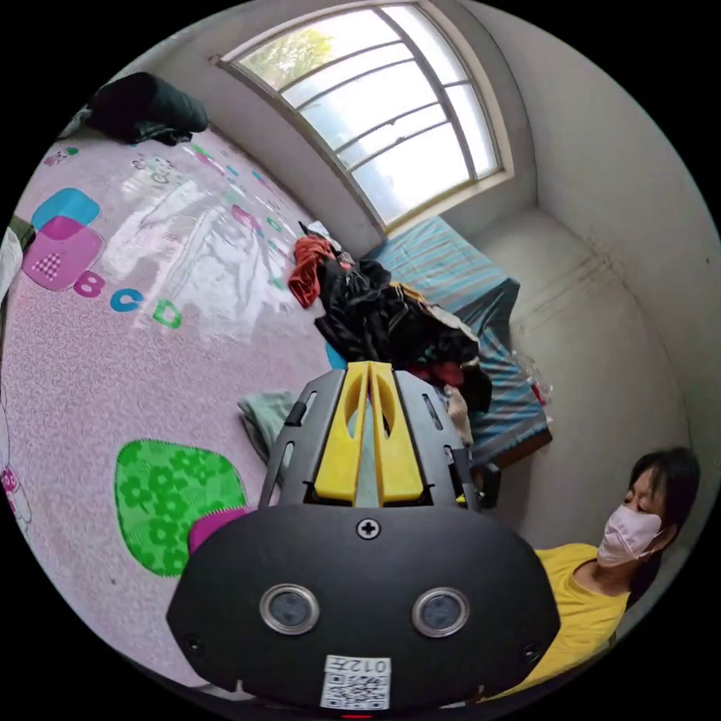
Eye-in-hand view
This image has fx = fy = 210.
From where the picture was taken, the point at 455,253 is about 1.749 m away.
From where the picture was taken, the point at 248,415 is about 0.277 m away.
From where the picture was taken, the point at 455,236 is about 1.815 m away.
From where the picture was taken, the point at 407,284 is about 1.853 m away.
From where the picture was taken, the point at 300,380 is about 0.474 m away.
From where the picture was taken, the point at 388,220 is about 2.306 m away.
